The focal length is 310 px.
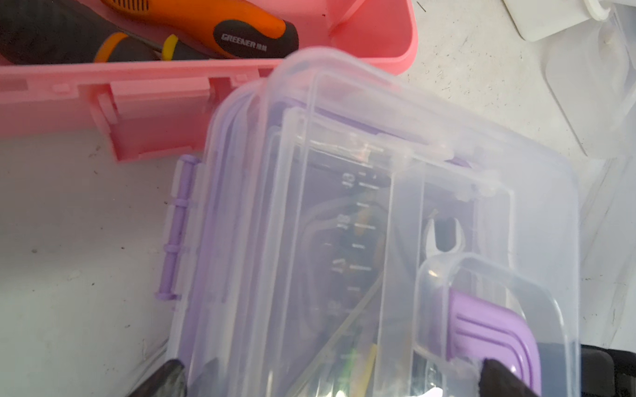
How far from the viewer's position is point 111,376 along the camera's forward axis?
0.161 m

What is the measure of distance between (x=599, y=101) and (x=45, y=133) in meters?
0.490

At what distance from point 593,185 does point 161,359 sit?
1.648 feet

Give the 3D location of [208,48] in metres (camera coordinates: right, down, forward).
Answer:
(-0.062, -0.081, 0.185)

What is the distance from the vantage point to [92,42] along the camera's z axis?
14.5 cm

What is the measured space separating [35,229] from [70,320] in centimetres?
4.3

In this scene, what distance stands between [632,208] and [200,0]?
59.7cm

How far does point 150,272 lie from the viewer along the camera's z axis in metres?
0.172

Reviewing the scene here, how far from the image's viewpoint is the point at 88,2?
171 mm

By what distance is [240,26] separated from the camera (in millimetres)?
177

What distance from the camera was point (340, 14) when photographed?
22.0cm

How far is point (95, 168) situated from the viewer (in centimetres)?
16.7

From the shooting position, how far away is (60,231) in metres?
0.159

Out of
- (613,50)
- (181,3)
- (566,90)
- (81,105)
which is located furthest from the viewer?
(566,90)

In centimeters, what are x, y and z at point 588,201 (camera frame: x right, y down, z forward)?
(34.6, 0.4, 37.7)

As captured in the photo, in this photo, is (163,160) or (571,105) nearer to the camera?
(163,160)

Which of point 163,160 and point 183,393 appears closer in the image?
point 183,393
